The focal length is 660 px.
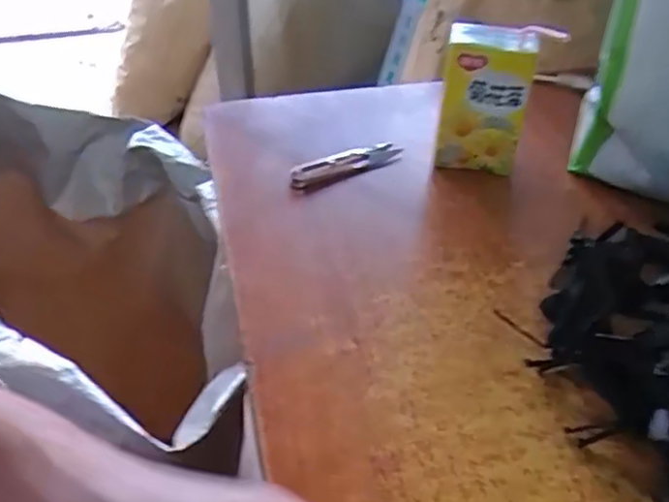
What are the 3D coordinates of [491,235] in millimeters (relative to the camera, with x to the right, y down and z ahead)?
(117, -12, 495)

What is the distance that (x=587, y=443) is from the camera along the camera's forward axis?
353 millimetres

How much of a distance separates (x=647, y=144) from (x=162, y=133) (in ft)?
1.403

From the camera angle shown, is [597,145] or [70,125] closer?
[597,145]

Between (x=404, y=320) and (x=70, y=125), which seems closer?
(x=404, y=320)

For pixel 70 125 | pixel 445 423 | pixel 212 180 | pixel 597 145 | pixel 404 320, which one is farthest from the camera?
pixel 70 125

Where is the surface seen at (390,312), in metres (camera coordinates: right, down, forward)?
(0.036, 0.040, 0.426)

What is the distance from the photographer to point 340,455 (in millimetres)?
354

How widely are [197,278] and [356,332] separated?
374 mm

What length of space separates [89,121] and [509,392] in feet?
1.558

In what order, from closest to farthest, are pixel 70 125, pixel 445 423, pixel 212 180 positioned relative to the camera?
pixel 445 423, pixel 212 180, pixel 70 125

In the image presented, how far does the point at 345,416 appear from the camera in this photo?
14.65 inches

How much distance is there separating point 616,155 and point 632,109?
0.040m

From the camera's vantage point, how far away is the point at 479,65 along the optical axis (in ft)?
1.602

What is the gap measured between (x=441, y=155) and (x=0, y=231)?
0.551 metres

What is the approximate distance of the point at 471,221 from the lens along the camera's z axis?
0.504 metres

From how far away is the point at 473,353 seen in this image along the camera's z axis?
402mm

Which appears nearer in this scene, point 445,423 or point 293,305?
point 445,423

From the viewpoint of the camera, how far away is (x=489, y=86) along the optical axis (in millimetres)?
488

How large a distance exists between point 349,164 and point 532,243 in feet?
0.522

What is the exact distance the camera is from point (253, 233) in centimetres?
49.6

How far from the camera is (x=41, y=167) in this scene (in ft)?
2.071

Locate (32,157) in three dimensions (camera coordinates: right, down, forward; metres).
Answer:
(-0.291, -0.090, 0.627)
